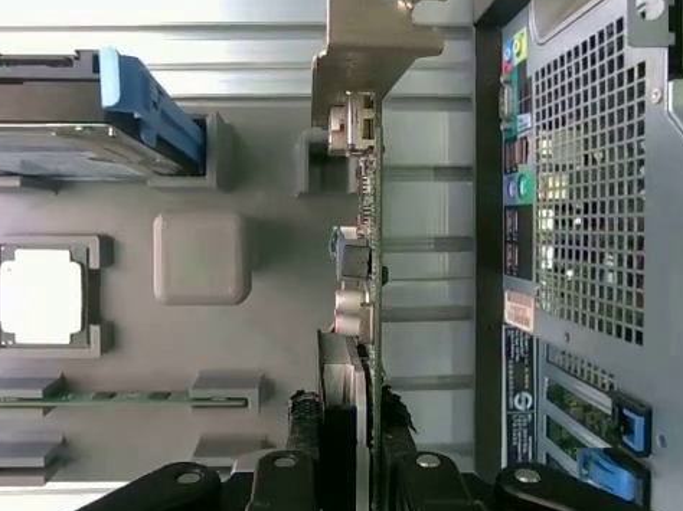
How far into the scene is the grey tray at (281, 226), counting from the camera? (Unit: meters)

The grey tray at (281, 226) sits about 0.313 meters away.

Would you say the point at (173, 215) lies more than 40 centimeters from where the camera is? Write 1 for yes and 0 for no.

0

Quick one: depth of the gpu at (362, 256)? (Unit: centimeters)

Somewhere near 14.9 centimeters.

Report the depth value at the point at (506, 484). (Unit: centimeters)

Approximately 10.0 centimeters.

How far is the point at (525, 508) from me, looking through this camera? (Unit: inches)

The camera is 3.8 inches from the point at (525, 508).

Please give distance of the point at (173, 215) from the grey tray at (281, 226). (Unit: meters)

Looks like 0.142 meters.

